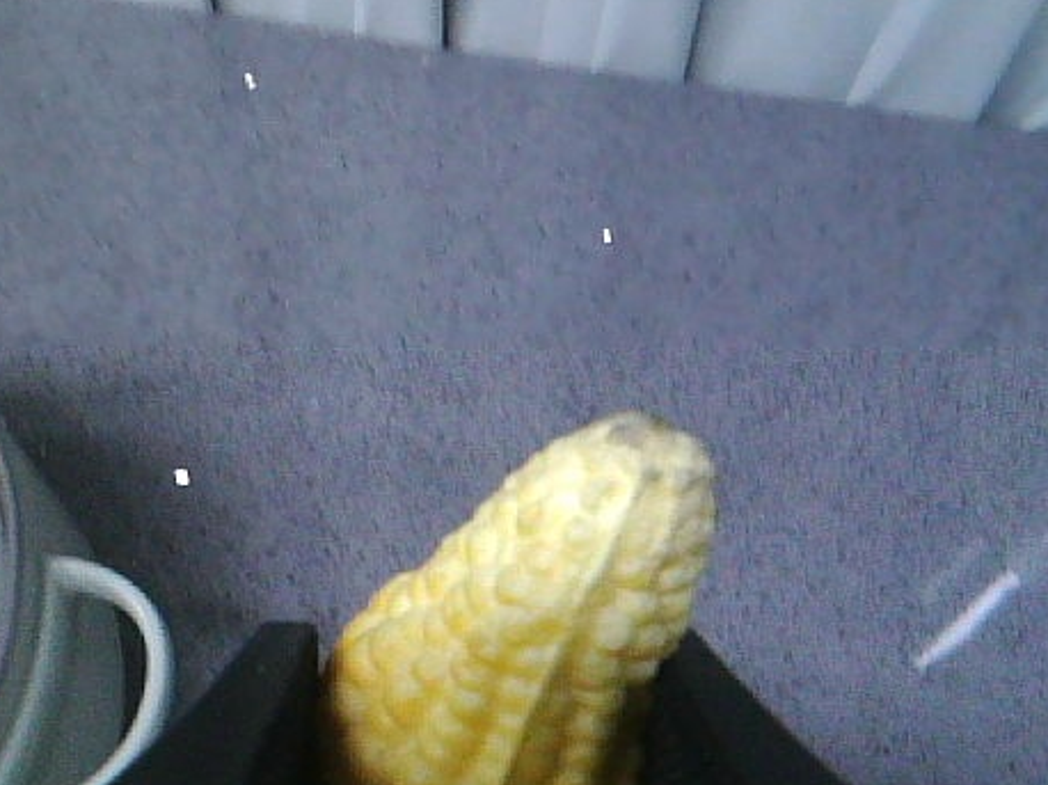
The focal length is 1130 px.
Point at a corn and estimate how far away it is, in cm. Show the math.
Location: (488, 678)
Opposite edges: (326, 680), (639, 756)
Size in pixels = √((639 − 326)² + (756 − 680)²) = 322 px
Physical size ≈ 3.1 cm
Depth = focal length × physical size / size in pixels = 1130 × 3.1 / 322 = 10.9 cm
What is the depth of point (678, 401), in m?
0.502
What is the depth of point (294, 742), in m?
0.101
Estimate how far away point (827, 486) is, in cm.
48.4
